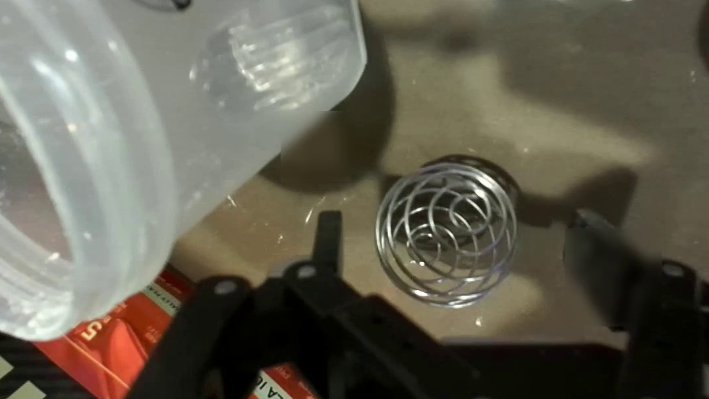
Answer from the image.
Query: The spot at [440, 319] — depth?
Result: 23.7 centimeters
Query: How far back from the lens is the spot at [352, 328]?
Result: 9.2 centimeters
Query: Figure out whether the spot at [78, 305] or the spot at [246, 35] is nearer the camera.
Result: The spot at [78, 305]
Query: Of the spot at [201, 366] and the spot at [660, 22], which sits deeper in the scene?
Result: The spot at [660, 22]
